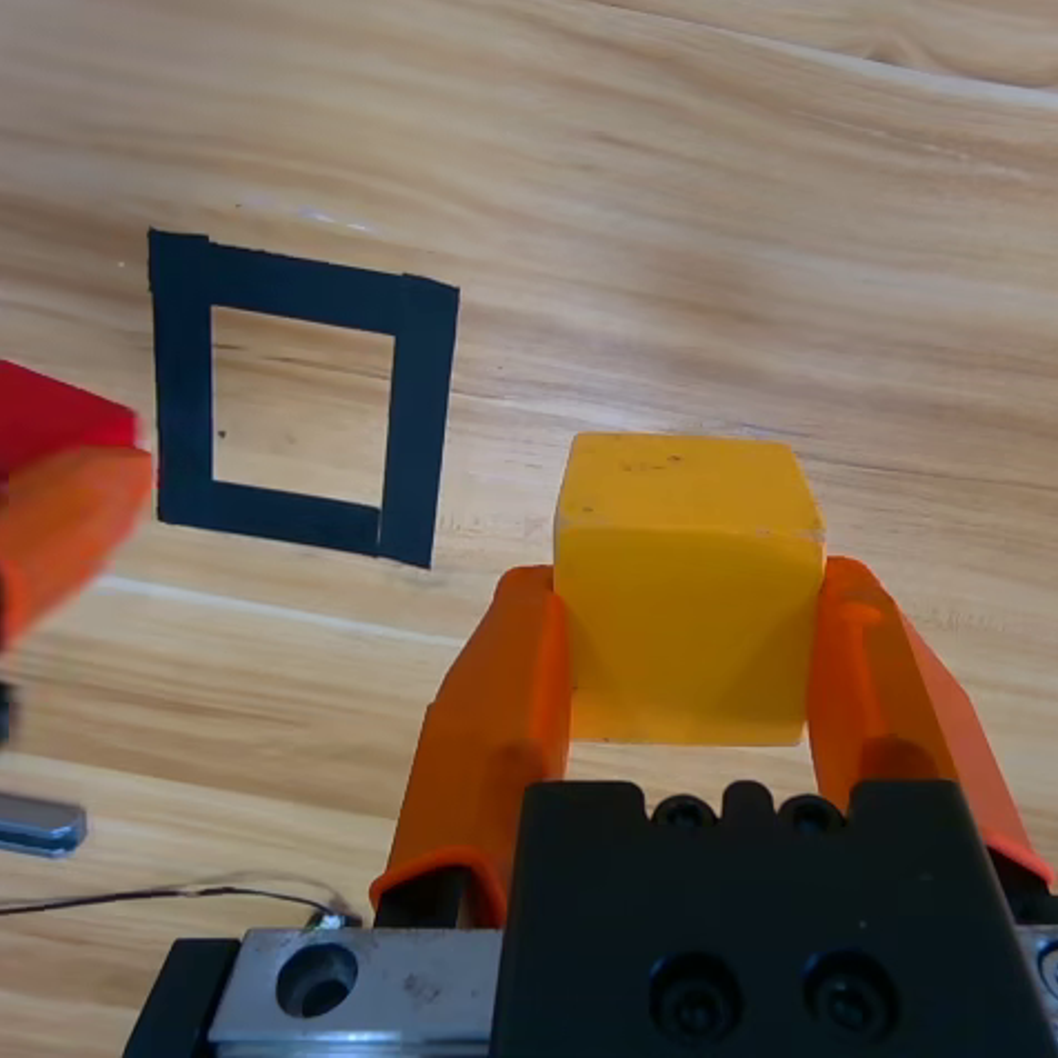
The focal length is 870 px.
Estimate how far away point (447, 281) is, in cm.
28.3
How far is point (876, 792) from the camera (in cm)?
8.2
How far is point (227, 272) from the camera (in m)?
0.285
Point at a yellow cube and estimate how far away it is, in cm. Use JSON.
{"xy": [685, 534], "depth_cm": 12.8}
